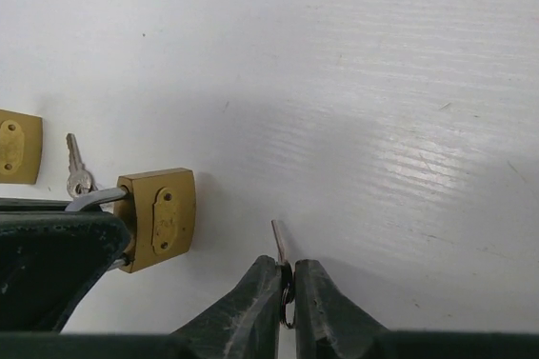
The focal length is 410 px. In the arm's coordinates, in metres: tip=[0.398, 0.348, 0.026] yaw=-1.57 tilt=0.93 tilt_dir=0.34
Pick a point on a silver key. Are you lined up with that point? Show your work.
Silver key: pixel (80, 178)
Where the gripper would land if it went straight down: (293, 267)
Gap right in the picture ≈ -0.118 m
Gap up in the picture ≈ 0.037 m
Picture right, in the arm's axes = (cos(yaw), sin(yaw)) = (cos(-1.57), sin(-1.57)) = (0.001, -1.000)
Picture up, in the arm's axes = (-sin(yaw), cos(yaw)) = (1.000, 0.001)
Move = gap right * picture right + gap up * picture up = -0.118 * (0.001, -1.000) + 0.037 * (1.000, 0.001) = (0.037, 0.118) m
Target = tip + move = (0.398, 0.348) + (0.037, 0.118) = (0.435, 0.466) m
Distance to move = sqrt(0.037^2 + 0.118^2) = 0.124 m
Lined up (within 0.02 m)? 0.124 >= 0.02, so no
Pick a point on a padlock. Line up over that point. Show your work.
Padlock: pixel (2, 149)
Where the gripper would land if it went straight down: (293, 267)
Gap right in the picture ≈ -0.151 m
Gap up in the picture ≈ 0.050 m
Picture right, in the arm's axes = (cos(yaw), sin(yaw)) = (cos(-1.57), sin(-1.57)) = (0.001, -1.000)
Picture up, in the arm's axes = (-sin(yaw), cos(yaw)) = (1.000, 0.001)
Move = gap right * picture right + gap up * picture up = -0.151 * (0.001, -1.000) + 0.050 * (1.000, 0.001) = (0.050, 0.151) m
Target = tip + move = (0.398, 0.348) + (0.050, 0.151) = (0.448, 0.499) m
Distance to move = sqrt(0.050^2 + 0.151^2) = 0.159 m
Already lined up (within 0.02 m)? 0.159 >= 0.02, so no
